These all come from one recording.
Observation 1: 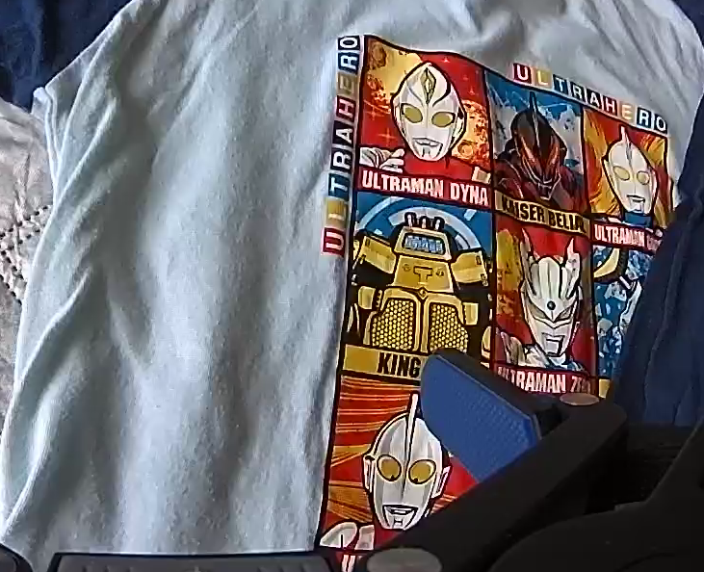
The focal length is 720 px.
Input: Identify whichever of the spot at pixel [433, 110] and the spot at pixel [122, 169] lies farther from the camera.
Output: The spot at pixel [433, 110] lies farther out.
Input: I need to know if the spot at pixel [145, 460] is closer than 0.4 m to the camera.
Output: yes
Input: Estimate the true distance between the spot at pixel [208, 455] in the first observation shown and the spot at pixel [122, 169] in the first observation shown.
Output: About 0.093 m.
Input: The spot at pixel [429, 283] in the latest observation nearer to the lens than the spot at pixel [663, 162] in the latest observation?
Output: yes
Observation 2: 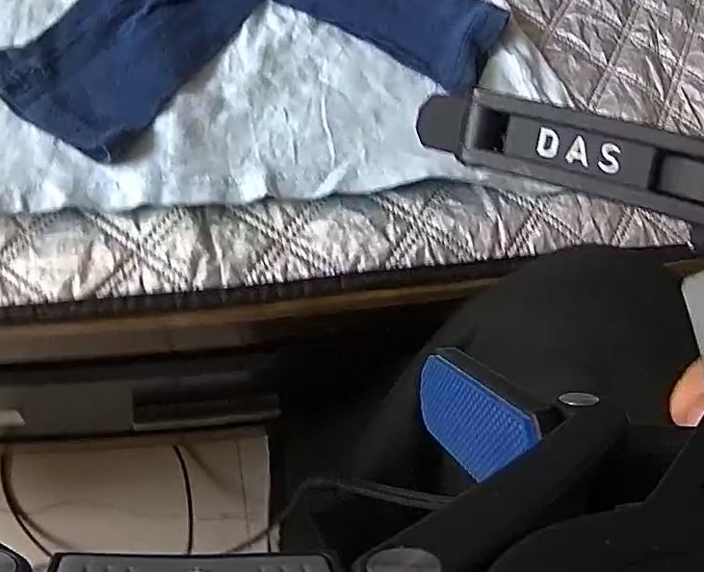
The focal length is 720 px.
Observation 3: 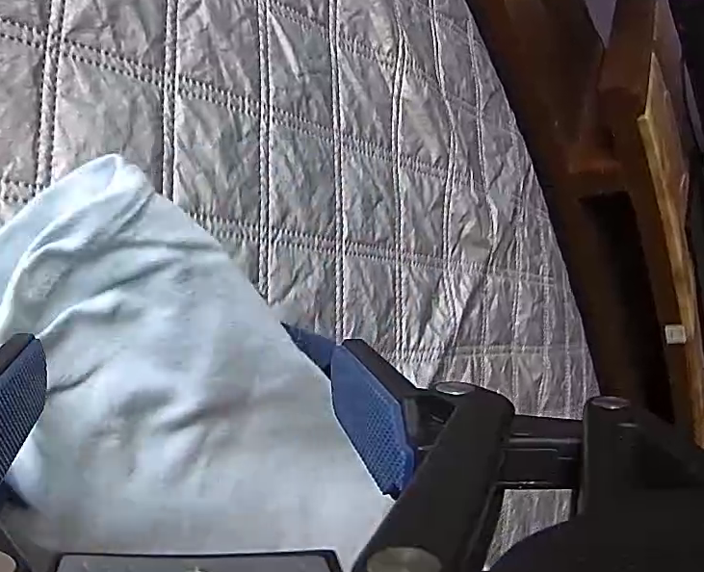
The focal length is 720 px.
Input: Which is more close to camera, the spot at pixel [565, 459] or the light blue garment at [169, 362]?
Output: The spot at pixel [565, 459] is closest.
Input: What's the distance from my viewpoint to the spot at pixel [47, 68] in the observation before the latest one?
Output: 0.366 m, roughly.
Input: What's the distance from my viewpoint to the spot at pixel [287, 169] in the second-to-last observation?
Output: About 0.371 m from the camera.
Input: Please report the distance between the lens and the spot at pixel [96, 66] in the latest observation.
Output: It's roughly 0.223 m from the lens.
